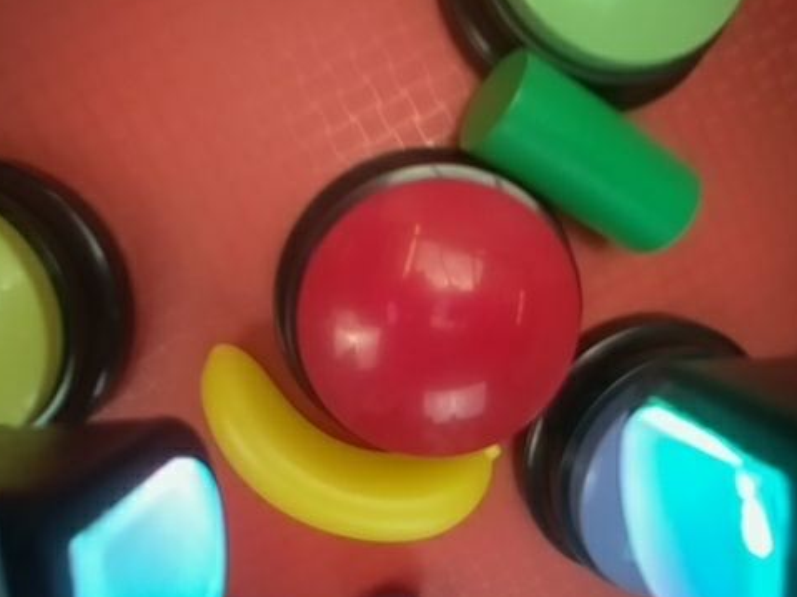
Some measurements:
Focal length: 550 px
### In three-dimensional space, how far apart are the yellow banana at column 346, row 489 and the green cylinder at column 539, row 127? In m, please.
0.105 metres

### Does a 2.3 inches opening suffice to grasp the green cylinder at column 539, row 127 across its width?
Yes

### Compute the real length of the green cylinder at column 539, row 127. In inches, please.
2.6 inches

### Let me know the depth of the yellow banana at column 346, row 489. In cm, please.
14.4 centimetres

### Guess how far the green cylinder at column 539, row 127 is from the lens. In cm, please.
12.9 centimetres

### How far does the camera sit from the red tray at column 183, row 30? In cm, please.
14.4 centimetres

